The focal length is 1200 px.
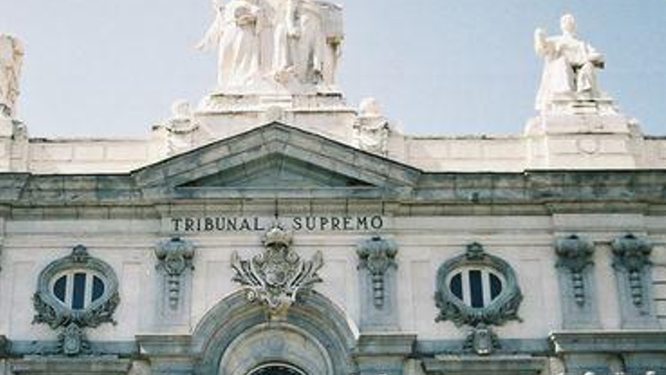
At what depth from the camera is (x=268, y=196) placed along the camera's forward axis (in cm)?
2468

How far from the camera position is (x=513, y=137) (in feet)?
85.2

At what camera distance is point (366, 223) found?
24.8m

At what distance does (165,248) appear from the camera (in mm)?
24165

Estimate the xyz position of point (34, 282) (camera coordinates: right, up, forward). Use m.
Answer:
(-6.08, -1.93, 24.08)

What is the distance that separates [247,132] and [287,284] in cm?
330

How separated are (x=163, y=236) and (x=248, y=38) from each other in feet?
17.2

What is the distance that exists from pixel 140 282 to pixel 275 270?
9.11 ft

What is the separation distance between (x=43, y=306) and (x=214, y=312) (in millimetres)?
3460

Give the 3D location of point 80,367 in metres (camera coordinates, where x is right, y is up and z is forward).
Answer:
(-4.94, -3.52, 23.06)

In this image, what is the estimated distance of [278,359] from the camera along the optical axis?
78.6 feet

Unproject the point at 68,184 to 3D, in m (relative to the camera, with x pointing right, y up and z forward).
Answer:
(-5.51, 0.07, 24.60)

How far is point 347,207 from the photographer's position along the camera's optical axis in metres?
24.7

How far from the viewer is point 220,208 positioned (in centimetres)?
2466

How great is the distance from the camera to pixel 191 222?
2464 centimetres

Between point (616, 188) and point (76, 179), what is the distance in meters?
11.1

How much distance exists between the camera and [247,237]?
24493 mm

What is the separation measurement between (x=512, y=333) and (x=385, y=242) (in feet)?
10.2
